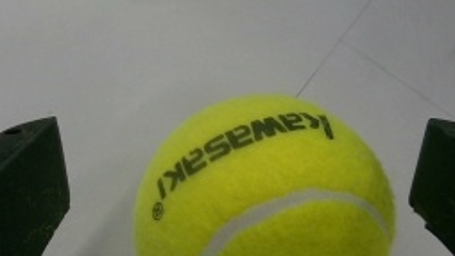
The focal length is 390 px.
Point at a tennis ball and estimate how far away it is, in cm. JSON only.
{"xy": [266, 203], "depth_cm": 7.4}
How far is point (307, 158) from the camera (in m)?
0.078
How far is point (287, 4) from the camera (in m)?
0.185
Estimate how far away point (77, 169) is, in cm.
13.6
